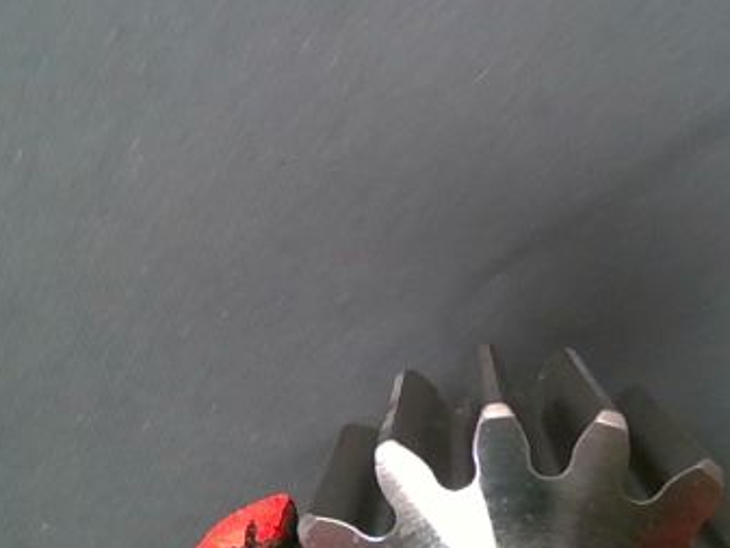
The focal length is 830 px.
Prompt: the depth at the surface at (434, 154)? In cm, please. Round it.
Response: Approximately 14 cm

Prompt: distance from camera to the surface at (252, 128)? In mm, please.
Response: Approximately 142 mm

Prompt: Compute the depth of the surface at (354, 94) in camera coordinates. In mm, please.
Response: Approximately 139 mm

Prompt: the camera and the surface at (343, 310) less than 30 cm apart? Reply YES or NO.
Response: YES

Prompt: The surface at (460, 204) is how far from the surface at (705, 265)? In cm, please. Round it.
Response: Approximately 4 cm

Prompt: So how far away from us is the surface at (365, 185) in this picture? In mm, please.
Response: Approximately 142 mm

